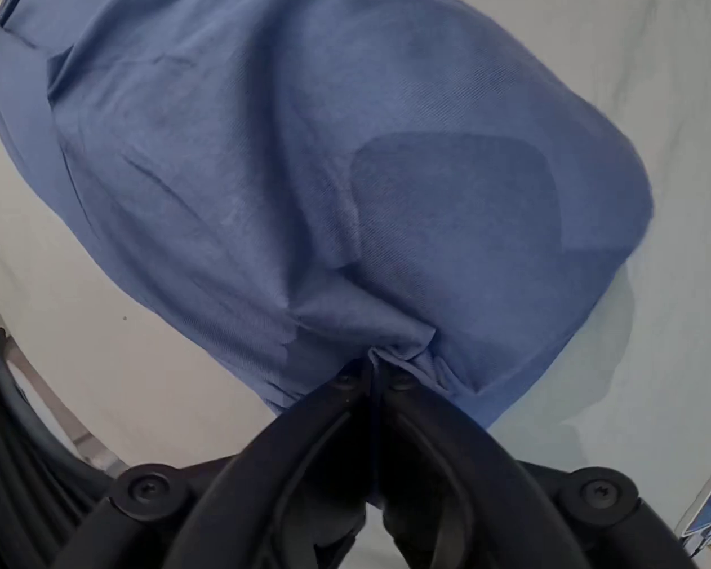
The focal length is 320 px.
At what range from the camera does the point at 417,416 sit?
0.08 metres

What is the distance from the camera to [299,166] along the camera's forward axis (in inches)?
4.37

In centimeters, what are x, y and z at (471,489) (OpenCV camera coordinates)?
(2.2, 4.2, 5.3)

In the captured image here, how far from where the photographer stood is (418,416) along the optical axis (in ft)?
0.26

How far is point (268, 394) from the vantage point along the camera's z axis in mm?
131

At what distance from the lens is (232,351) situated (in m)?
0.13

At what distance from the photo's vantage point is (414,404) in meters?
0.08

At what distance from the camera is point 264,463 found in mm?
63

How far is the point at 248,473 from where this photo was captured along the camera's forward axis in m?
0.06

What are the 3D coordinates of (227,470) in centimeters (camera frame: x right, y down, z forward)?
(-2.8, 4.1, 6.0)

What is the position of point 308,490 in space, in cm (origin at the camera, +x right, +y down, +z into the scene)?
(-1.1, 4.7, 6.4)

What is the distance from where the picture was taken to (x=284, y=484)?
5.8 cm
